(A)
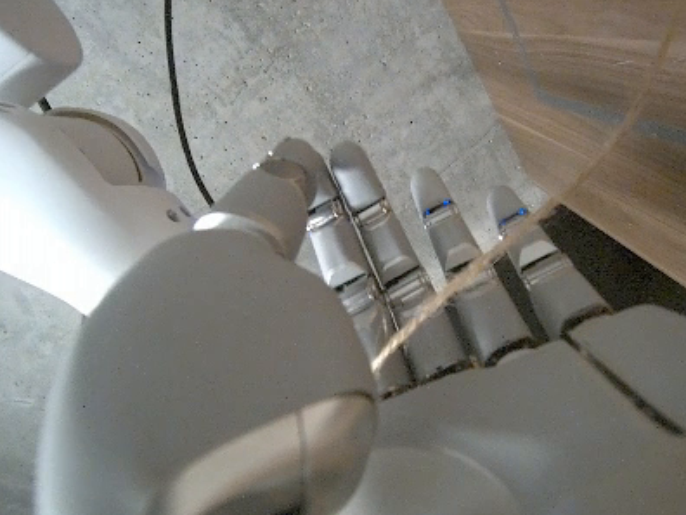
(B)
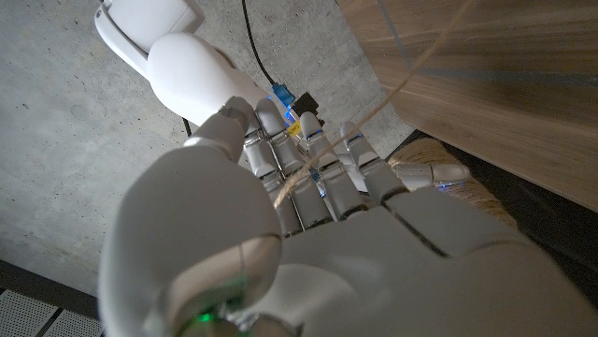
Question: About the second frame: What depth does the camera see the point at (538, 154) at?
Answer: 38.0cm

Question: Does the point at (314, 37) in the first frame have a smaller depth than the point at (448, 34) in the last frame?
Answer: No

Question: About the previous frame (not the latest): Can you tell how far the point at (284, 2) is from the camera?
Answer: 66.7cm

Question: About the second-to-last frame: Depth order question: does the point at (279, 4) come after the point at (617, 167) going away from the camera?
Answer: Yes

